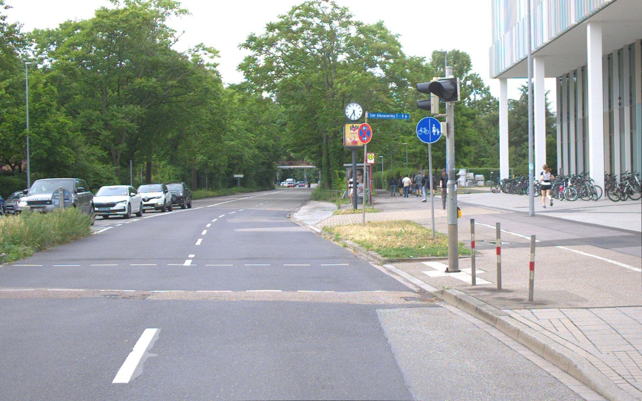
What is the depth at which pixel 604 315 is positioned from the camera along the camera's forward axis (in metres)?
12.0

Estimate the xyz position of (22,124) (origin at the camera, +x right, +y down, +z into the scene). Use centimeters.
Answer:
(-1741, -421, 6727)

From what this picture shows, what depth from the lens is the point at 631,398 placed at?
7945 mm

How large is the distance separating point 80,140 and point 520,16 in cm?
2811

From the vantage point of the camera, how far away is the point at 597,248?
2199 cm

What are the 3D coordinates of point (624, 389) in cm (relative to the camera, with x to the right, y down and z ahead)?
(221, 139, 827)

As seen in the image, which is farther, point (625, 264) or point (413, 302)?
point (625, 264)

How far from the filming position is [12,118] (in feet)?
236

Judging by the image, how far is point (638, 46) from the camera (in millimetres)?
61019

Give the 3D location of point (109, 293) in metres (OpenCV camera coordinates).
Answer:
(-2.88, 1.34, 15.80)

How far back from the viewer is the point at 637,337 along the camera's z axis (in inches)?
407

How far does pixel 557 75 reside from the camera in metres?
79.2

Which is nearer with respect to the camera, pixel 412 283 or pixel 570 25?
pixel 412 283

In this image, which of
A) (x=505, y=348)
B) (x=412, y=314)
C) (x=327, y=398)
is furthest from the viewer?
(x=412, y=314)

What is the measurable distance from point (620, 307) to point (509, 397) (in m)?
4.80

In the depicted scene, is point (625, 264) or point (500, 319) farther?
point (625, 264)

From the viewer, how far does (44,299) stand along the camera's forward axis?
15.1m

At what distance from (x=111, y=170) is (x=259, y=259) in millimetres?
55957

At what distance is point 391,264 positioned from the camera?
20833 mm

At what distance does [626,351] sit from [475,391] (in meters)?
1.87

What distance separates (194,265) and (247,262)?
1438 mm

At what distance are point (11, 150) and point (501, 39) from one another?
115 feet

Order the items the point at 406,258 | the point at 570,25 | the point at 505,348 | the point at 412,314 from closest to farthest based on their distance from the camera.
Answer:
the point at 505,348 < the point at 412,314 < the point at 406,258 < the point at 570,25
